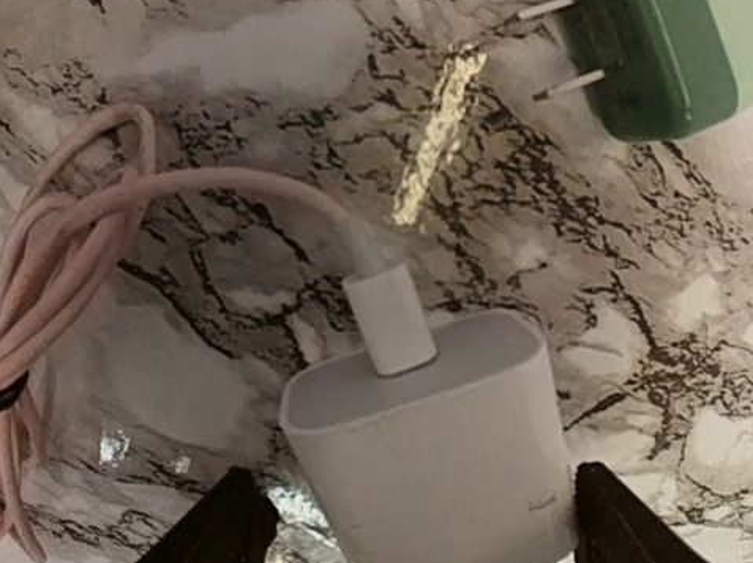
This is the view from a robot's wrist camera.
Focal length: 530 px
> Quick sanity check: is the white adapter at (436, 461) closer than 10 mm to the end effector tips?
nope
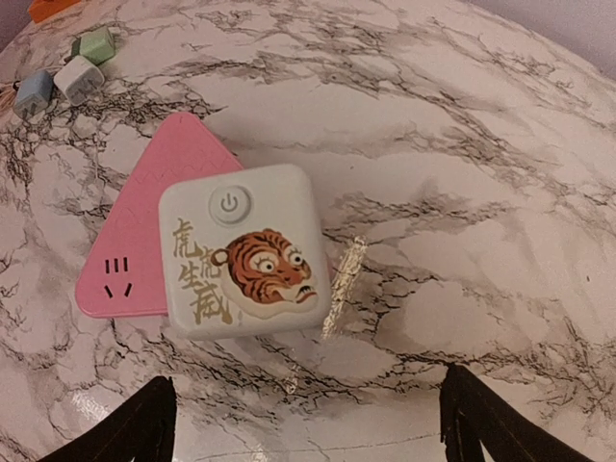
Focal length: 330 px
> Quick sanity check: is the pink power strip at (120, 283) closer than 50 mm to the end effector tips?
nope
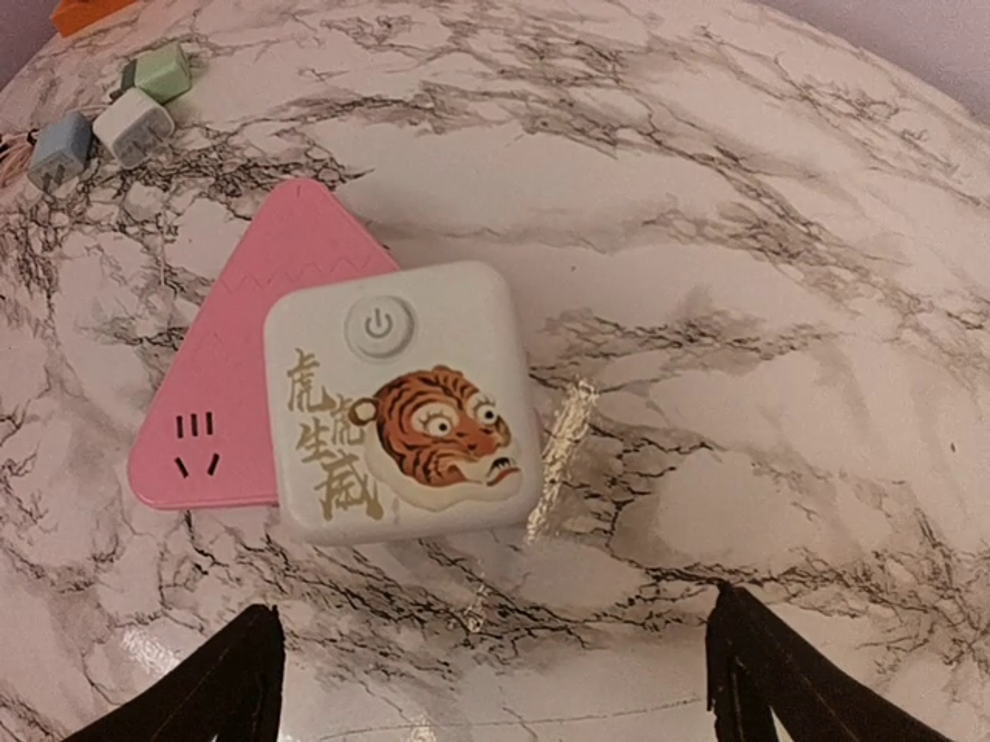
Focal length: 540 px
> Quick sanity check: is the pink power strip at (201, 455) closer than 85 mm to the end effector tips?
nope
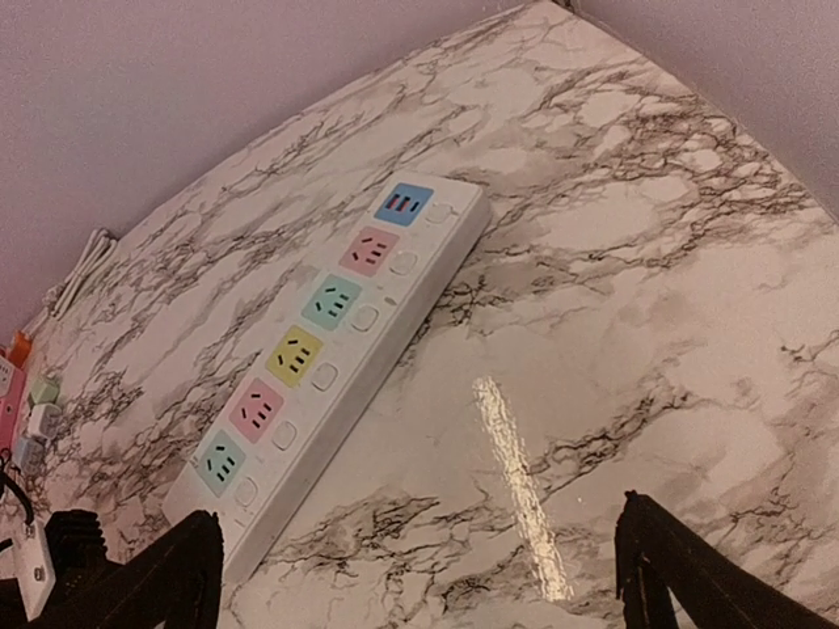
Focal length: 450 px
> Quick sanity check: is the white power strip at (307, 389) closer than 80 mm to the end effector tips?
nope
